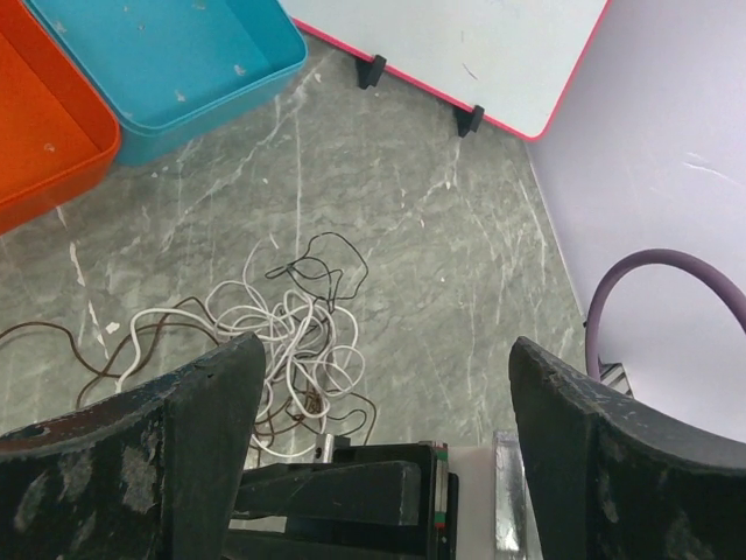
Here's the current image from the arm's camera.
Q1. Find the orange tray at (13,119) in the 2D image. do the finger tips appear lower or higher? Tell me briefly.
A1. The finger tips are lower in the 2D image.

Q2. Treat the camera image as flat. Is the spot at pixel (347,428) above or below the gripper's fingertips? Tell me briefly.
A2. In the camera image, the spot at pixel (347,428) is below the gripper's fingertips.

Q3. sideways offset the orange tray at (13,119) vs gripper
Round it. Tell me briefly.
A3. Should be 26 cm left.

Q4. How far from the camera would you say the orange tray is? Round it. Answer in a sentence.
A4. The depth is 33 cm.

